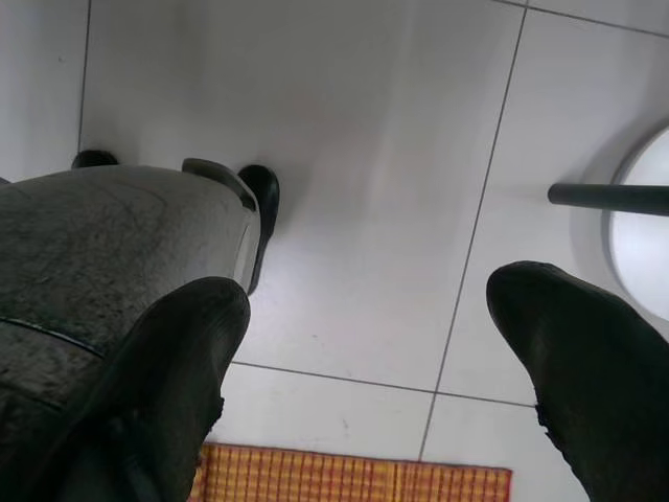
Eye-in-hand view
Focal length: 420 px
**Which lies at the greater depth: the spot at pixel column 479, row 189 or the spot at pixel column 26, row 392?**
The spot at pixel column 479, row 189.

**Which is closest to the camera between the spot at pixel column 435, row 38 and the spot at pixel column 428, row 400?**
The spot at pixel column 435, row 38.

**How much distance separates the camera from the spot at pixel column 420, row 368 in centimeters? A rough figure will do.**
64cm.

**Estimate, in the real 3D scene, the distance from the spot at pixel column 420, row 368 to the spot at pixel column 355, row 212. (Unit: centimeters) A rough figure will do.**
26cm.

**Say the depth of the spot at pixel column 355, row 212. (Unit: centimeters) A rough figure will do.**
60cm.

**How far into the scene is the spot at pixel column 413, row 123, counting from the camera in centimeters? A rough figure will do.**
58cm.

